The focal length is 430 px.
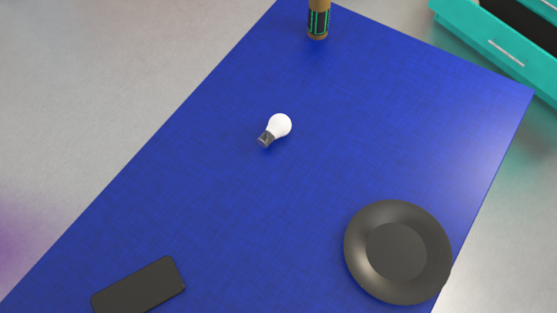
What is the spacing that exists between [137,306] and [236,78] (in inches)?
19.68

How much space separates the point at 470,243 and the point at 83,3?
2.14 m

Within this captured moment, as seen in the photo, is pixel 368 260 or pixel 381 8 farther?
pixel 381 8

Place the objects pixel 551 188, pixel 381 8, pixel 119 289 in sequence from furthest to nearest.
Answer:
pixel 381 8 → pixel 551 188 → pixel 119 289

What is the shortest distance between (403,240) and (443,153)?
0.668ft

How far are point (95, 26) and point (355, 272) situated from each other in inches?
77.18

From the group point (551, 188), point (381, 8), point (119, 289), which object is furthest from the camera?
point (381, 8)

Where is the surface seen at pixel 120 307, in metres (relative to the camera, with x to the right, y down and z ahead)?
(-0.261, 0.250, 0.720)

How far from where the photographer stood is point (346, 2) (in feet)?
7.21

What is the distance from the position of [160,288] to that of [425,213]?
0.48 meters

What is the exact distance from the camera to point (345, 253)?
29.36 inches

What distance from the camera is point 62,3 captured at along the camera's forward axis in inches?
88.17

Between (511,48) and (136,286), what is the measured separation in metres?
1.63

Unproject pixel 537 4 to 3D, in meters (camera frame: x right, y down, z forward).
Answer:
(0.985, -0.581, 1.651)

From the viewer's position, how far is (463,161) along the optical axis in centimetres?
84.2

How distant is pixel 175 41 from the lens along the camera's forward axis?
2.10 m

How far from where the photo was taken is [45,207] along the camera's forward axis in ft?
5.59

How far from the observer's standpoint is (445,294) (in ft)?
4.97

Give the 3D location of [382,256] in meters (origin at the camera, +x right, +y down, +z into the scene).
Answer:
(0.181, 0.174, 0.754)

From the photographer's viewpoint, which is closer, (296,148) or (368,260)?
(368,260)

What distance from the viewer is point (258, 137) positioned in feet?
2.78

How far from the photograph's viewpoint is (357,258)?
746 mm

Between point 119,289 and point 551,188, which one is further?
point 551,188
